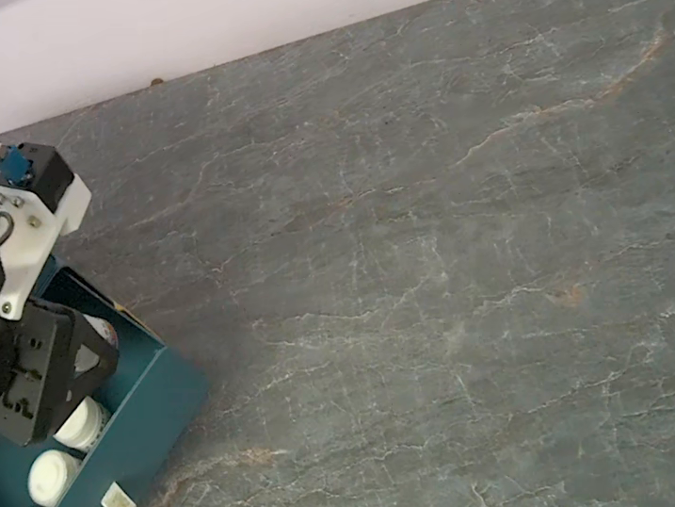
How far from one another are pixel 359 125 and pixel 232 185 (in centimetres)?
13.1

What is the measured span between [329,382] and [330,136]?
0.224 meters

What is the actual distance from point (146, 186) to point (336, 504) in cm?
36.4

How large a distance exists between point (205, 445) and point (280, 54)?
39.3 centimetres

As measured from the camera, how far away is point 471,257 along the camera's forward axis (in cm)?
52.0

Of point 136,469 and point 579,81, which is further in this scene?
point 579,81

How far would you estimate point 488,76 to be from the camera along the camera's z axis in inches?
23.30

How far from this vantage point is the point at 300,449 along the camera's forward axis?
48.5 cm

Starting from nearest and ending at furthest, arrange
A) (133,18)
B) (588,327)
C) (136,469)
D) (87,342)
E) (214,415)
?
1. (87,342)
2. (136,469)
3. (588,327)
4. (214,415)
5. (133,18)

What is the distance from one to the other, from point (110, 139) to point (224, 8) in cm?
19.6

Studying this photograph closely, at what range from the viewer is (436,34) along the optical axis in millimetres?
634

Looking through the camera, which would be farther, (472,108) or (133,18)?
(133,18)

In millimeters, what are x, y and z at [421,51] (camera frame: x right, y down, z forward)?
(71, -179, 629)

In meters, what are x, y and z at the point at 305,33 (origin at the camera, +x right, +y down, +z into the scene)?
(-0.039, -0.224, 0.692)

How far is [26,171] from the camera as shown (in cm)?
30.1

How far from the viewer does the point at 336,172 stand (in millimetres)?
591

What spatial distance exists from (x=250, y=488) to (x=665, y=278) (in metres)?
0.305

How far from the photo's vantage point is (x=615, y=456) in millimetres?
436

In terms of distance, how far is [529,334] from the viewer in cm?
48.2

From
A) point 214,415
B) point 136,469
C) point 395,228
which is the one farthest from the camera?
point 395,228

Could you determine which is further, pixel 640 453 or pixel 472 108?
pixel 472 108

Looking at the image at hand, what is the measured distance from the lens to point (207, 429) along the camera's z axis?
509 millimetres

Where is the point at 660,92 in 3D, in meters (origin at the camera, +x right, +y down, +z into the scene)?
(0.226, -0.113, 0.541)
